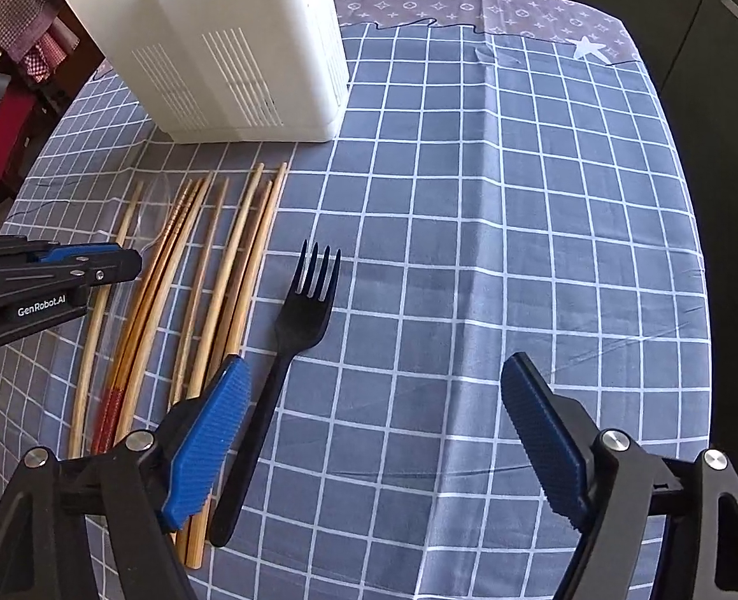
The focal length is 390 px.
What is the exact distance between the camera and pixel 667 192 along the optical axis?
19.1 centimetres

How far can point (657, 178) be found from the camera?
0.195 meters

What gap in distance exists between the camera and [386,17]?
0.274 m

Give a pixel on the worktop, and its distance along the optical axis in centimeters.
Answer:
(501,257), 19.4 centimeters

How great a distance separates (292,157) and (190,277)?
9.8 centimetres

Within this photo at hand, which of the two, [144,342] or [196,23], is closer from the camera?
[196,23]

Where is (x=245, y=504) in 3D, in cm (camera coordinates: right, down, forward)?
(-6.1, 10.4, 17.1)

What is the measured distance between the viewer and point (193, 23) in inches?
5.56

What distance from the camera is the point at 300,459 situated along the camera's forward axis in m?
0.176

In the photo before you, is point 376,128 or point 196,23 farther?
point 376,128

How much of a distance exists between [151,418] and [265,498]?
0.079 m

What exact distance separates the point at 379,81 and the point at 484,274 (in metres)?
0.158

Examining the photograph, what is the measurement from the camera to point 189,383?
0.194m

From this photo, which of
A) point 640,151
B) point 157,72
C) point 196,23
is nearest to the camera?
point 196,23

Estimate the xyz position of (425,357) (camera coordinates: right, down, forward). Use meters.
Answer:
(0.026, 0.027, 0.184)

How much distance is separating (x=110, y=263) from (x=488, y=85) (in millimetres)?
265

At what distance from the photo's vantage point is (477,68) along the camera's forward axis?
0.781ft

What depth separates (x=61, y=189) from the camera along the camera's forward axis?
0.265 metres
